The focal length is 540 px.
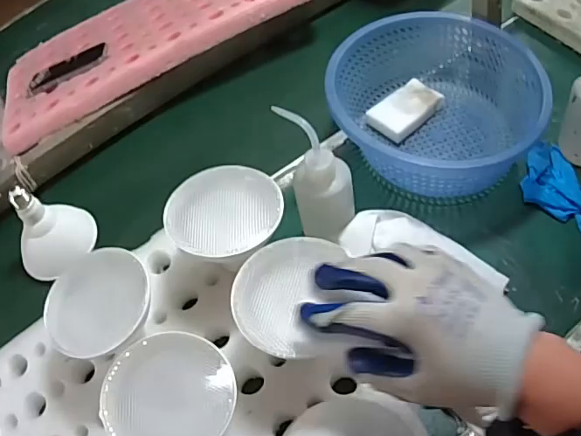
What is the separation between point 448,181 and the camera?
602 millimetres

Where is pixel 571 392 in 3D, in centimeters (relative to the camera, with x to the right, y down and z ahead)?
(17.3, 10.0, 28.0)

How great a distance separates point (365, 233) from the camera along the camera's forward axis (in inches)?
22.37

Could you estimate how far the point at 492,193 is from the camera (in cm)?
63.3

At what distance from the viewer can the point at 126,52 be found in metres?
0.770

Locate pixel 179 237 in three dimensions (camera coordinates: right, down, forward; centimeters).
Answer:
(-10.7, 1.9, 50.9)

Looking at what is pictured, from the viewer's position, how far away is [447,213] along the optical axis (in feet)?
2.064

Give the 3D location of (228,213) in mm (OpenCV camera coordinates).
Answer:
(-60, -4, 521)

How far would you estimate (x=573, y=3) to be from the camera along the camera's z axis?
78.7 cm

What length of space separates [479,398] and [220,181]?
1.112 feet

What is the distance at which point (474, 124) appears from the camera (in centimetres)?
69.5

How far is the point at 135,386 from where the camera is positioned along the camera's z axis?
42.0cm

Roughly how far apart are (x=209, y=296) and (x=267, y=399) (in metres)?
0.135

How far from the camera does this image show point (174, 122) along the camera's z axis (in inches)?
30.79
